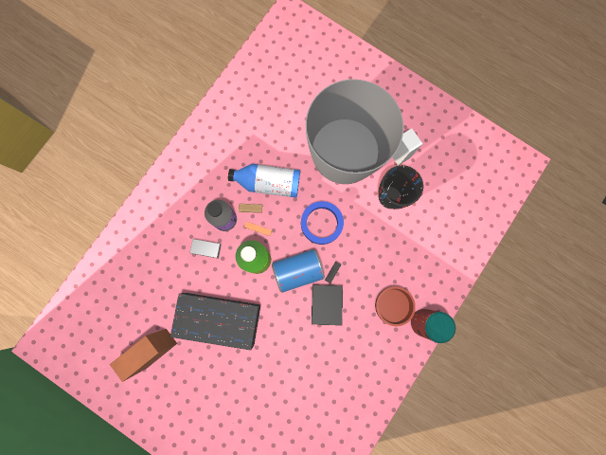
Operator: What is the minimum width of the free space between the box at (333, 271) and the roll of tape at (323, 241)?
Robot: roughly 0.048 meters
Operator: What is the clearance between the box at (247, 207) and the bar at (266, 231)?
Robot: roughly 0.024 meters
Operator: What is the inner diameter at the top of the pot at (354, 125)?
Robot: roughly 0.205 meters
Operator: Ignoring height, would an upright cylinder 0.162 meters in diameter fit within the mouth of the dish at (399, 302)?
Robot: no
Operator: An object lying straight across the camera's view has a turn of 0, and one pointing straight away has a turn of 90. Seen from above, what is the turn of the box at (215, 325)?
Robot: roughly 9°
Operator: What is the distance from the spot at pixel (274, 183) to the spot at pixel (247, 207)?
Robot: roughly 0.100 meters
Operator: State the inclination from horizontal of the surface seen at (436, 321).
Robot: roughly 1°
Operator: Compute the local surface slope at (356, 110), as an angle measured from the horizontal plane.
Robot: roughly 82°
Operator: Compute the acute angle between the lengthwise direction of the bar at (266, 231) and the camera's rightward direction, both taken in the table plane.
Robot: roughly 19°
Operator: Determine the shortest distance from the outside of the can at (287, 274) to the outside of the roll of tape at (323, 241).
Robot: roughly 0.020 meters
